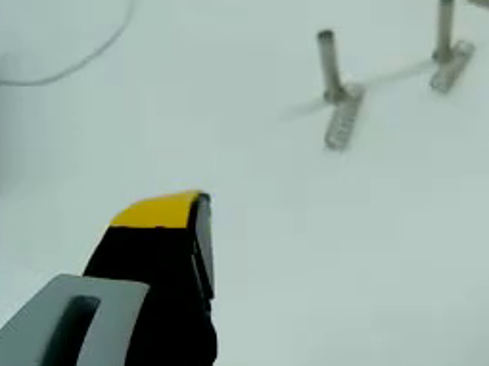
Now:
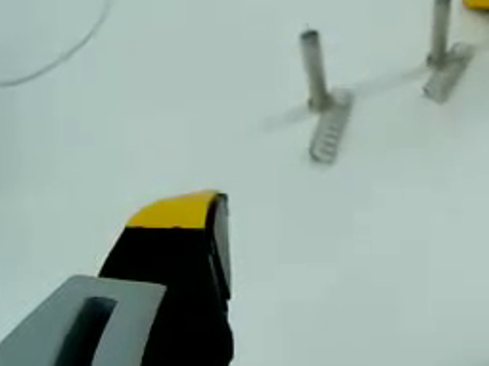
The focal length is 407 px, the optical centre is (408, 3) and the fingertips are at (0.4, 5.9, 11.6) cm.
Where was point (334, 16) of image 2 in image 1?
[347, 13]
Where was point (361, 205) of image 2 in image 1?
[371, 190]
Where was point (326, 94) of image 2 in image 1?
[340, 88]
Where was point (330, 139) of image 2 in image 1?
[344, 130]
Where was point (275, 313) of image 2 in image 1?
[286, 302]
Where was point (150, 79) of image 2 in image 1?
[174, 76]
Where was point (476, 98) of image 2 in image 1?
[481, 91]
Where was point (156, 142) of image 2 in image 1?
[180, 136]
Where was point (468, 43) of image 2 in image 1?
[472, 39]
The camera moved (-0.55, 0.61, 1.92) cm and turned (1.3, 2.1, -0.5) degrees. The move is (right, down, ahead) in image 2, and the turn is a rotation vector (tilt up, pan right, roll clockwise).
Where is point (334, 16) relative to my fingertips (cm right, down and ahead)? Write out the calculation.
In image 1: (347, 13)
Lens distortion: small
Without the rotation = (347, 13) rotated by (-1.3, -2.1, 0.5) degrees = (331, 22)
Disparity in y = 22 − 16 = 6 px, too small to triangulate
Estimated depth ≈ 35.2 cm
Right of the camera = (x − centre x) × depth / focal length = (334 − 408) × 35.2 / 407 = -6.4 cm
Down from the camera = (y − centre y) × depth / focal length = (16 − 3) × 35.2 / 407 = 1.1 cm
From the fingertips = (right, down, depth) − fingertips = (-6.4, 1.1, 35.2) − (0.4, 5.9, 11.6) = (-6.8, -4.8, 23.6) cm
Would the fingertips close on that exact spot? no
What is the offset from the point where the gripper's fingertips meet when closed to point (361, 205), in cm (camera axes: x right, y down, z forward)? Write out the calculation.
In image 1: (371, 190)
Lens distortion: too large to triangulate
Estimated depth ≈ 19.8 cm
Right of the camera ≈ -2.5 cm
Down from the camera ≈ 10.9 cm
From the fingertips = (right, down, depth) − fingertips = (-2.5, 10.9, 19.8) − (0.4, 5.9, 11.6) = (-2.9, 5.0, 8.2) cm
Would the fingertips close on that exact spot? no
